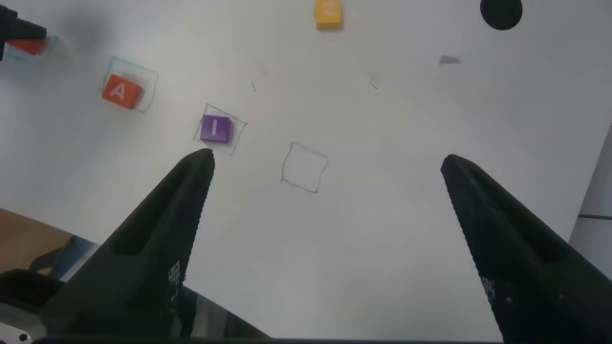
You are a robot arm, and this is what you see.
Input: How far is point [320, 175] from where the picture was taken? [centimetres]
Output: 38.2 centimetres
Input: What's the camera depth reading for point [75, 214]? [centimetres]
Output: 35.5 centimetres
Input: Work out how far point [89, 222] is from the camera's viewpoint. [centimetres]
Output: 35.6 centimetres
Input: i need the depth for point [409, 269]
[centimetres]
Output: 38.8 centimetres
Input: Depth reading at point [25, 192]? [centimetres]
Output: 35.1 centimetres
